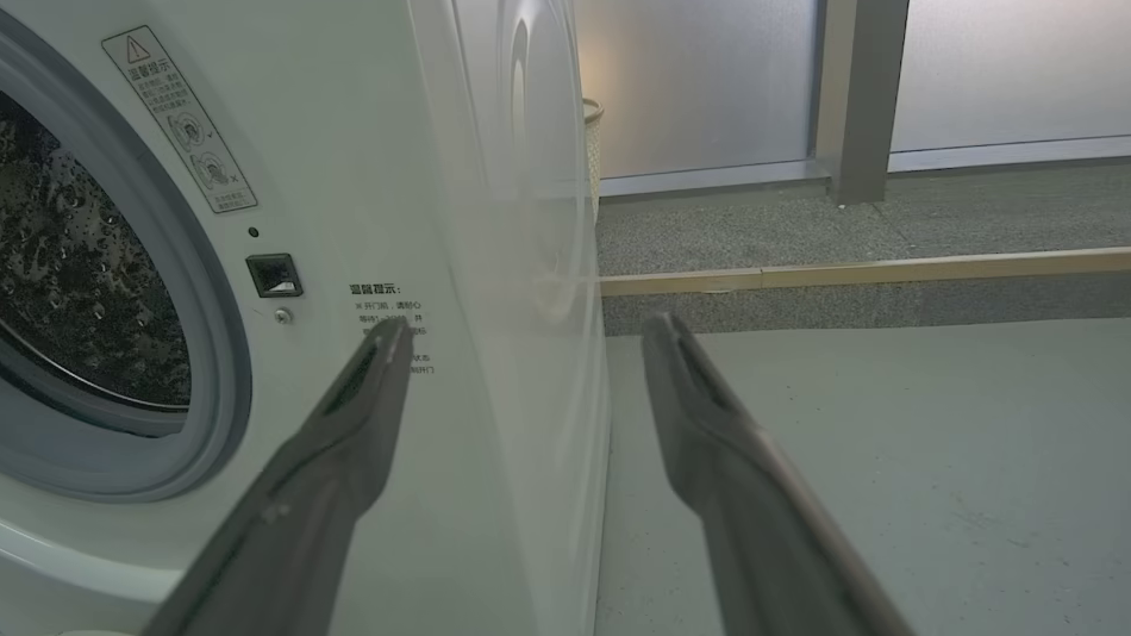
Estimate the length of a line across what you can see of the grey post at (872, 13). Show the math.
Physical size ≈ 14.2 cm
Edges: (823, 11), (907, 16)
Size in pixels = √((907 − 823)² + (16 − 11)²) = 84 px
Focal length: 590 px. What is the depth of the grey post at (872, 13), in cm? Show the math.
Distance = focal length × physical size / size in pixels = 590 × 14.2 / 84 = 99.7 cm
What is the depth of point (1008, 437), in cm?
71.5
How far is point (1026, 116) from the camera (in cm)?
106.6
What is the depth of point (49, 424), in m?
0.432
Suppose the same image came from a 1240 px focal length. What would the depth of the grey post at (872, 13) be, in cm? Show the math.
Distance = focal length × physical size / size in pixels = 1240 × 14.2 / 84 = 209.6 cm
